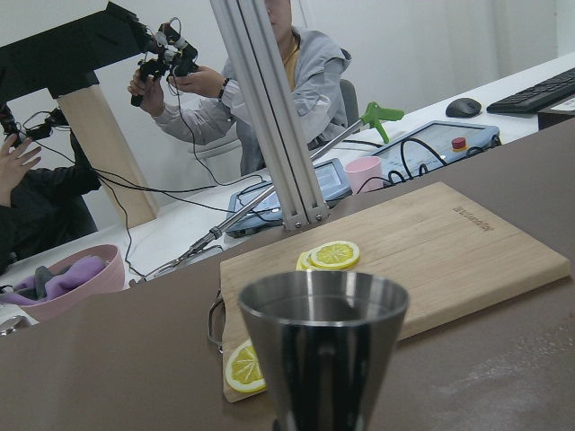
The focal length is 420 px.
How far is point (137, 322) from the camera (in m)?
0.54
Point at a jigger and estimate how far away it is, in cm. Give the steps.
Position in the image: (324, 328)
Edges: (255, 351), (393, 351)
Size in the image = 393 − 255 = 138 px
True size ≈ 3.6 cm
Distance = focal length × true size / size in the image = 420 × 3.6 / 138 = 11.0 cm
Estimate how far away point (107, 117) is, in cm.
111.5
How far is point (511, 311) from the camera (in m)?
0.36
